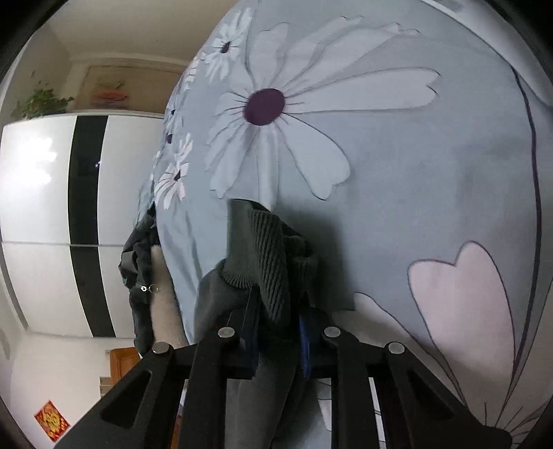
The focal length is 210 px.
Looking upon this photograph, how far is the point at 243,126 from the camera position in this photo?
17.7cm

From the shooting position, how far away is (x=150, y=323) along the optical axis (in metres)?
0.370

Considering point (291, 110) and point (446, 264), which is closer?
point (446, 264)

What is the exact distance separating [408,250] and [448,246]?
1.9 centimetres

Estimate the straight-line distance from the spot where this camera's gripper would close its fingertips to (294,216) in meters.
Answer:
0.052

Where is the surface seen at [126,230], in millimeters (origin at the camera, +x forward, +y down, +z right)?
(1404, -51, -1206)

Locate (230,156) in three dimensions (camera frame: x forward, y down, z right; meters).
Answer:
(0.194, -0.079, -0.044)

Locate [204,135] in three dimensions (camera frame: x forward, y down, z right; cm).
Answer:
(27.1, -14.8, -10.3)

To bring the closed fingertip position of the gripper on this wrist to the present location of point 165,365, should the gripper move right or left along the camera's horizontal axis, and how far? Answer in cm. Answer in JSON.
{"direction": "left", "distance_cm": 3.9}

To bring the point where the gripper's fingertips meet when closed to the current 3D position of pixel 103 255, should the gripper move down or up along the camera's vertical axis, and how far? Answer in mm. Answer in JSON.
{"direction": "down", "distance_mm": 115}

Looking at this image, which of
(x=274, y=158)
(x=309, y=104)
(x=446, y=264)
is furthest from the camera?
(x=274, y=158)

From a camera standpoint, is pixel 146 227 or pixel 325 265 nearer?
pixel 325 265

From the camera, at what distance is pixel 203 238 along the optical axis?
0.266 meters

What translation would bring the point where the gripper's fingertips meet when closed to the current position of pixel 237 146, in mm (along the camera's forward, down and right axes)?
(57, -123, -38)

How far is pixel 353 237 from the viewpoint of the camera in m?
0.102

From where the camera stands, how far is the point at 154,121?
1245mm

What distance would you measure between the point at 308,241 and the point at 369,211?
0.044 metres

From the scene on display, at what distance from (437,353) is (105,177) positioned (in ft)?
5.966

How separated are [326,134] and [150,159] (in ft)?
5.449

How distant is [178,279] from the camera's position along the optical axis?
354mm

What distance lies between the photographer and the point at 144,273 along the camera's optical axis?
382 millimetres

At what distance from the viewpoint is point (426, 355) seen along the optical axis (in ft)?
0.213

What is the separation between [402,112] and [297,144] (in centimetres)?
7.3

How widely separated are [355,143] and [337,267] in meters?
0.067

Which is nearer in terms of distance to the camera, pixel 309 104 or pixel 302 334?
pixel 302 334

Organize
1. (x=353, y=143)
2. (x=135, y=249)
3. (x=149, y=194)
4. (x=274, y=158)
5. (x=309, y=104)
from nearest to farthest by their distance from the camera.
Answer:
(x=353, y=143)
(x=309, y=104)
(x=274, y=158)
(x=135, y=249)
(x=149, y=194)

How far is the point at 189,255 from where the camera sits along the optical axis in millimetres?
315
